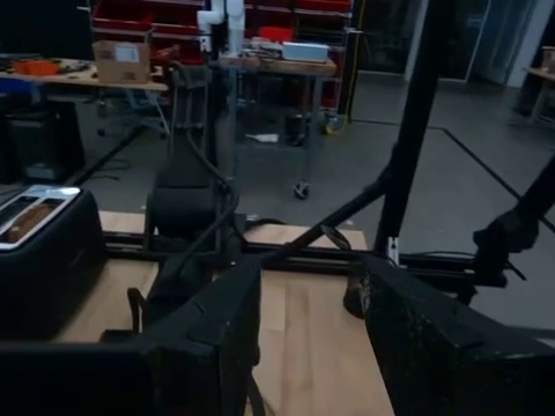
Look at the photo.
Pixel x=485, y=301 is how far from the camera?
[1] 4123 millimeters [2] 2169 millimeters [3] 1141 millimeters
[2] 2169 millimeters
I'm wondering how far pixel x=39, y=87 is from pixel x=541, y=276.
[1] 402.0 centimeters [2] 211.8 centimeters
[1] 402.0 centimeters
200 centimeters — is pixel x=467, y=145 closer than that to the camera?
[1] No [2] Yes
[1] No
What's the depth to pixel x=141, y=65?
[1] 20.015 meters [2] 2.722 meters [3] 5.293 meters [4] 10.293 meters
[2] 2.722 meters
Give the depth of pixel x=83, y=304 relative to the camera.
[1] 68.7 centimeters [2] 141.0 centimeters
[1] 68.7 centimeters
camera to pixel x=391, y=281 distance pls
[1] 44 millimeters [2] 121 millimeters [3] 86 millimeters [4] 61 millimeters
[3] 86 millimeters
